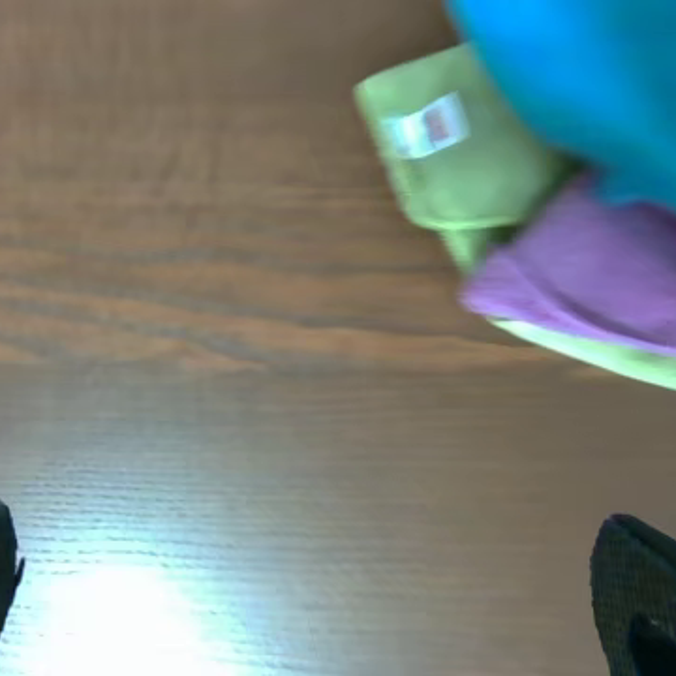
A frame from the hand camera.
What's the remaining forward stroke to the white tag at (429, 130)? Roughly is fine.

21 centimetres

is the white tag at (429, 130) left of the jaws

No

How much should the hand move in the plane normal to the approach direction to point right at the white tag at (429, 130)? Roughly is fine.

Right by 6 centimetres; up by 4 centimetres

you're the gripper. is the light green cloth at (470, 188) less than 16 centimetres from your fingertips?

No

